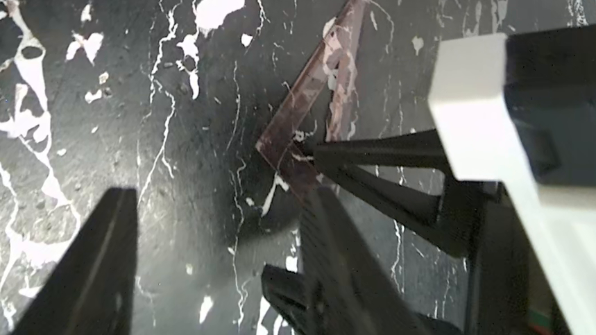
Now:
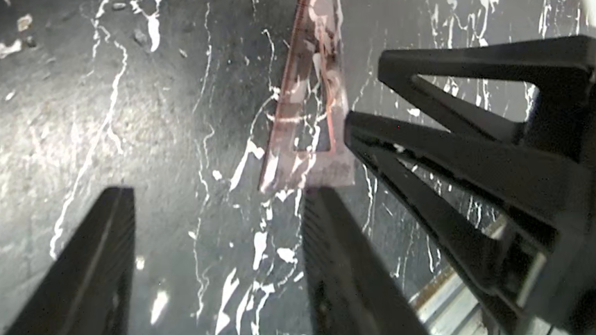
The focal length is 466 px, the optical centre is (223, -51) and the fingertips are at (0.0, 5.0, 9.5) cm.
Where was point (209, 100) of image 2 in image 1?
[240, 139]
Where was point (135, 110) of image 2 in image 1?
[182, 144]
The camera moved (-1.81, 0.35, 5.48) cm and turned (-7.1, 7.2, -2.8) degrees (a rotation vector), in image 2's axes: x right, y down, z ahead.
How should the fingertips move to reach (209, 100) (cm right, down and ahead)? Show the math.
Same point in image 1: (240, 139)
Lens distortion: small
With the camera's turn undone = (240, 139) rotated by (7.1, -7.2, 2.8) degrees = (174, 74)
Shift in x = 174 - 209 = -35 px
Pixels from centre = 174 - 223 = -49 px
Depth = (focal length * move right - pixels from centre * move ahead) / shift = (466 * (-1.81) - (-49) * 5.48) / (-35) = (-843.46 - (-268.52)) / (-35) = -574.94 / (-35) = 16.4 cm
Right of the camera ~ -0.5 cm
Down from the camera ~ 5.0 cm
Offset = (right, down, depth) - fingertips = (-0.5, 5.0, 16.4) - (0.0, 5.0, 9.5) = (-0.5, 0.0, 6.9) cm
Between the fingers? no
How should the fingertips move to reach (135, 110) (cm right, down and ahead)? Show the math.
Same point in image 1: (182, 144)
Lens distortion: small, but non-square pixels can throw off triangulation
Estimated depth ~ 15.0 cm
Right of the camera ~ -2.8 cm
Down from the camera ~ 4.9 cm
Offset = (right, down, depth) - fingertips = (-2.8, 4.9, 15.0) - (0.0, 5.0, 9.5) = (-2.8, -0.1, 5.5) cm
Between the fingers? no
